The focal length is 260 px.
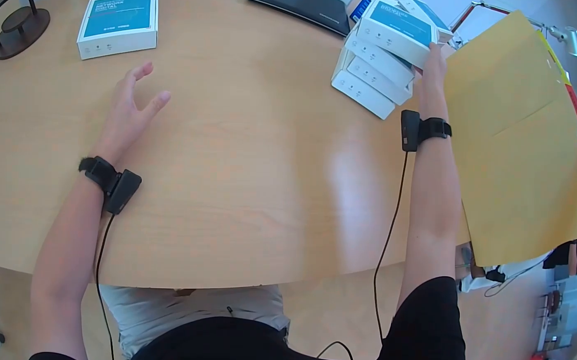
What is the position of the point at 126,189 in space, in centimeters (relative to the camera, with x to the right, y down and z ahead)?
(-23.9, 1.5, 32.6)

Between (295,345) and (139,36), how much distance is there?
1.284 meters

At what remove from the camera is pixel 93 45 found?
0.346 meters

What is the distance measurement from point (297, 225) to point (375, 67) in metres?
0.400

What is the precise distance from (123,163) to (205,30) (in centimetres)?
39.5

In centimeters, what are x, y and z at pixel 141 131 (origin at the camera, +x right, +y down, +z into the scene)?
(-22.2, -7.5, 33.8)

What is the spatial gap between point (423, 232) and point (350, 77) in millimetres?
406

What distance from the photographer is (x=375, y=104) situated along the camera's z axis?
0.617 m

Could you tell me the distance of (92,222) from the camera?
28.5 cm

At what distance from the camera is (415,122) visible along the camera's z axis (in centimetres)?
40.3

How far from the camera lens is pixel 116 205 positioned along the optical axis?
1.039 ft

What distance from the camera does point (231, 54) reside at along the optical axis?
1.738 feet

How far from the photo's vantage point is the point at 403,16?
18.83 inches

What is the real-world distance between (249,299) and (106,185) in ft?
1.454

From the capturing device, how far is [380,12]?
46.4cm

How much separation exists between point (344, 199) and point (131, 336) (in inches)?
23.44

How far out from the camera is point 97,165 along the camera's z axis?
0.919 ft

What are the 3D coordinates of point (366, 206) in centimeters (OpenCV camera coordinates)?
(19.5, 6.5, 61.0)
